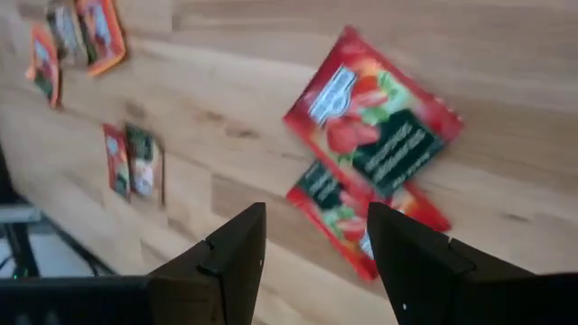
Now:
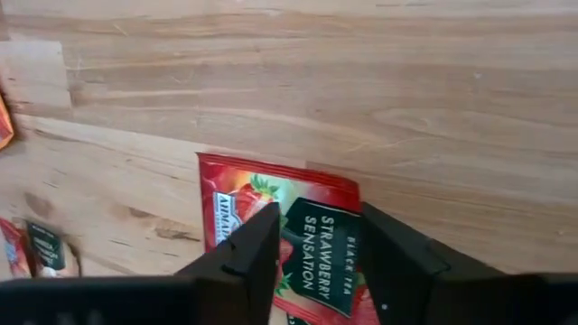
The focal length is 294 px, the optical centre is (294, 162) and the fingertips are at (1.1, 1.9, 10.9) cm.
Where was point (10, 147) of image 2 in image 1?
[121, 64]
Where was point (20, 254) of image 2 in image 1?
[120, 148]
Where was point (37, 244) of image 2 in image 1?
[133, 141]
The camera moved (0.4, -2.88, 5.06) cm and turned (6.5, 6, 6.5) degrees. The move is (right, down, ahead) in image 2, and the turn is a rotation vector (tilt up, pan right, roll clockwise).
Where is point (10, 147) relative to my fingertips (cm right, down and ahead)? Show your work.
Match in image 1: (121, 64)
Lens distortion: small
Without the rotation = (121, 64) rotated by (-6.5, -6, -6.5) degrees = (74, 117)
Parallax in x = 74 - 10 = 64 px
Pixels from centre = 74 - 294 = -220 px
Depth = (focal length * move right - pixels from centre * move ahead) / parallax = (294 * 0.4 - (-220) * 5.06) / 64 = (117.6 - (-1113.2)) / 64 = 1230.8 / 64 = 19.2 cm
Right of the camera ~ -18.8 cm
Down from the camera ~ -1.0 cm
Offset = (right, down, depth) - fingertips = (-18.8, -1.0, 19.2) - (1.1, 1.9, 10.9) = (-19.9, -2.9, 8.3) cm
Between the fingers? no
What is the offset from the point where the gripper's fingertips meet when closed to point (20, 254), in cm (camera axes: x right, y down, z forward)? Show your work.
Match in image 1: (120, 148)
Lens distortion: small
Without the rotation = (120, 148) rotated by (-6.5, -6, -6.5) degrees = (76, 205)
Parallax in x = 76 - 20 = 56 px
Pixels from centre = 76 - 294 = -218 px
Depth = (focal length * move right - pixels from centre * move ahead) / parallax = (294 * 0.4 - (-218) * 5.06) / 56 = (117.6 - (-1103.08)) / 56 = 1220.68 / 56 = 21.8 cm
Right of the camera ~ -20.6 cm
Down from the camera ~ 6.9 cm
Offset = (right, down, depth) - fingertips = (-20.6, 6.9, 21.8) - (1.1, 1.9, 10.9) = (-21.7, 5.0, 10.9) cm
Between the fingers? no
